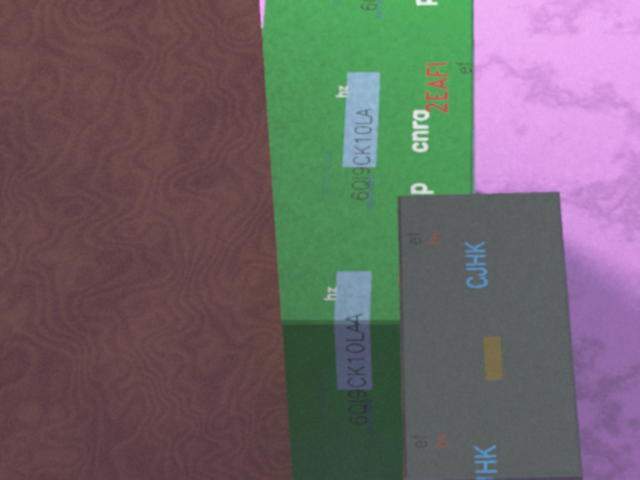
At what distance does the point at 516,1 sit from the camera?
1039 mm

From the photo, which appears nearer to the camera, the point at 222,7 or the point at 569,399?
the point at 222,7

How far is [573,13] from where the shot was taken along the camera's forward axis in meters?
1.03

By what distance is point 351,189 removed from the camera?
0.83m

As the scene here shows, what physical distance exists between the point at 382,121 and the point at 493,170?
0.13 meters

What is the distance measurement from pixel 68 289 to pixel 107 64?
5.9 centimetres

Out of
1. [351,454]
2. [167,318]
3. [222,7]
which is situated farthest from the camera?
[351,454]

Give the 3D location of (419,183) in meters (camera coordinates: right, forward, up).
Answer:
(0.028, 0.831, 0.016)

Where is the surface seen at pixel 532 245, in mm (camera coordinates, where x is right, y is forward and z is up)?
(50, 698, -1)

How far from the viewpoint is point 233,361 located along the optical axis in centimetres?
66.4

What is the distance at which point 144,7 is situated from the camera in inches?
23.26

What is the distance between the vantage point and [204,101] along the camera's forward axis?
0.61 meters

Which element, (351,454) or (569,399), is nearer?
(569,399)

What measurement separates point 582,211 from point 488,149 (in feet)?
0.14

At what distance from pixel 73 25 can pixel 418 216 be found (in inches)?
5.65

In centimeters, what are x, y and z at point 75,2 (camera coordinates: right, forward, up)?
(-4.8, 58.4, 4.6)

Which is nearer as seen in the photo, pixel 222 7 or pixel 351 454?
pixel 222 7

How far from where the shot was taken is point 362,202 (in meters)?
0.83

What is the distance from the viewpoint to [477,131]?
989 mm

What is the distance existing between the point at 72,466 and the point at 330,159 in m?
0.20

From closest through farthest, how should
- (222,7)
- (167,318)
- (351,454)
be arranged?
(222,7)
(167,318)
(351,454)

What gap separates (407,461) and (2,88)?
0.13 m

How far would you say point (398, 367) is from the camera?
0.80 m
